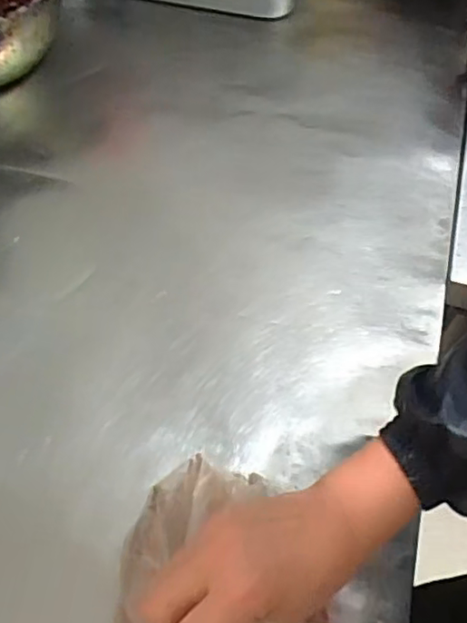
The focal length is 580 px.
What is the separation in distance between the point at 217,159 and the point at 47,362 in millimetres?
300

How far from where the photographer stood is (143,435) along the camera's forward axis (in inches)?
20.98

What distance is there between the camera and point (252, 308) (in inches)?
23.15

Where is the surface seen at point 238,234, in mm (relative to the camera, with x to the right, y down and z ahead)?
(6, -85, 638)

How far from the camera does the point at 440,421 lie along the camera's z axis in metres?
0.319

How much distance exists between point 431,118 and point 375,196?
147 millimetres

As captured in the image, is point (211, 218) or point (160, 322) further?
point (211, 218)

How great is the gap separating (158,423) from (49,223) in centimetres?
25.1

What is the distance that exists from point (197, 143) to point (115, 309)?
23.5 centimetres

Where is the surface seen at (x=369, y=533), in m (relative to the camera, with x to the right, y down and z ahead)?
(0.076, 0.123, 0.330)

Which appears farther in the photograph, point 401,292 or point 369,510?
point 401,292

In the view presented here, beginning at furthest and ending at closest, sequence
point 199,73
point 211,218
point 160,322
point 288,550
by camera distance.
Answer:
1. point 199,73
2. point 211,218
3. point 160,322
4. point 288,550

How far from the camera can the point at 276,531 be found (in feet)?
1.056

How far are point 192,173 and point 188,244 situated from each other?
3.95 inches

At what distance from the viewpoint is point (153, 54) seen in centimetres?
74.9

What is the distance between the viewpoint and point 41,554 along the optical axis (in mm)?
485

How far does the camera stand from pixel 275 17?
0.774 m

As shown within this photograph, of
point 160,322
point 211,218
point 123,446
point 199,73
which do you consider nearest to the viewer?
point 123,446

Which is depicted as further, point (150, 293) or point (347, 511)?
point (150, 293)

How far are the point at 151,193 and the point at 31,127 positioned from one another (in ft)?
0.612

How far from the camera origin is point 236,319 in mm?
584

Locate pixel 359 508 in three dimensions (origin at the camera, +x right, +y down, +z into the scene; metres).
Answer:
(0.072, 0.111, 0.335)

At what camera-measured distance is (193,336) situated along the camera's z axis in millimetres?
579
